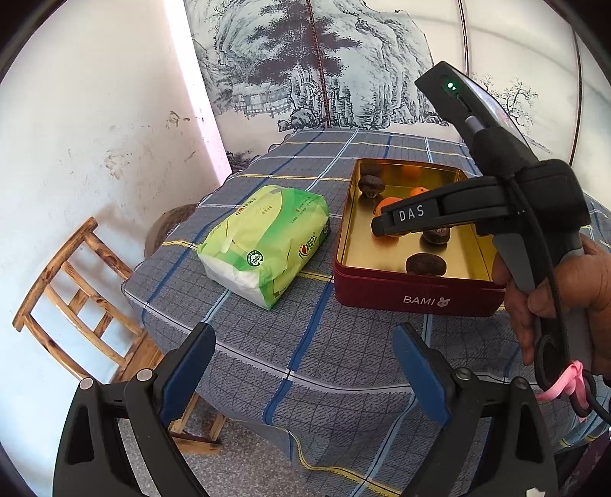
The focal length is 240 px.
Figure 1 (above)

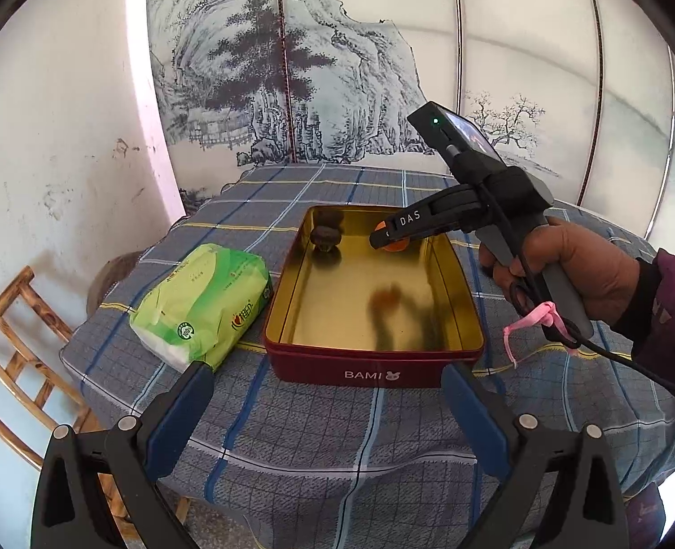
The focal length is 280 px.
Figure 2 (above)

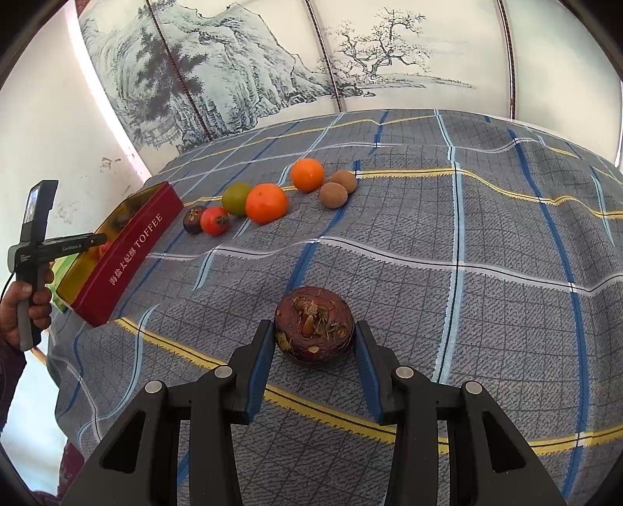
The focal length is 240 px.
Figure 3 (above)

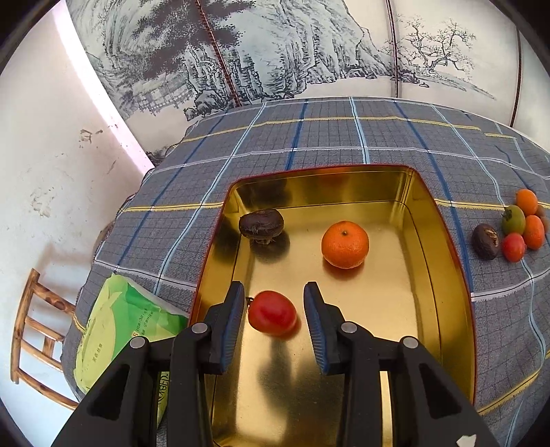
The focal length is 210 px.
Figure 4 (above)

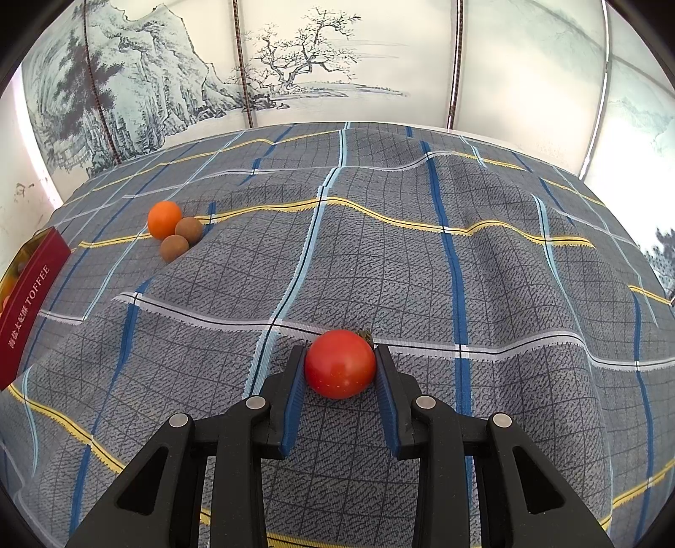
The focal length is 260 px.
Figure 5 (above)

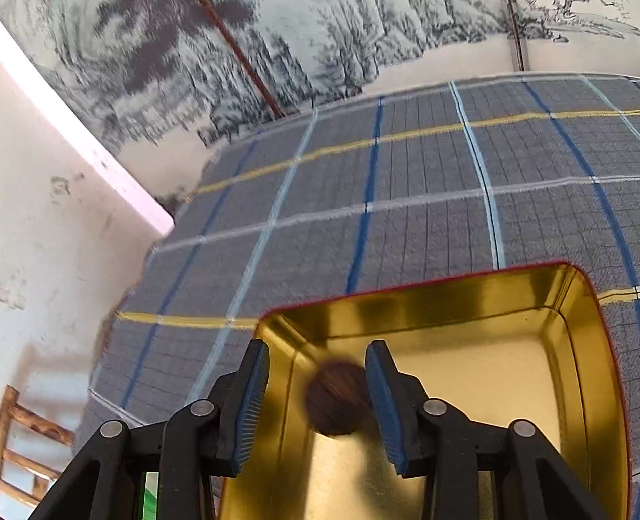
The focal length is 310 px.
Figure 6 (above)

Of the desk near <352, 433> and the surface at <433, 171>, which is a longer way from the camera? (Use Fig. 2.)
surface at <433, 171>

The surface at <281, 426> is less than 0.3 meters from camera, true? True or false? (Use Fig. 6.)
true

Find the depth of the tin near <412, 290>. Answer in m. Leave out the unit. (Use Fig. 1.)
0.178

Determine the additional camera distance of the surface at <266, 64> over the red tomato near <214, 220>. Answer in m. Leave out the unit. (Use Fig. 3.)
0.286

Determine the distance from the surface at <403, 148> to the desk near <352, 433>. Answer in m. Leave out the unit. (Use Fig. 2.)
0.776

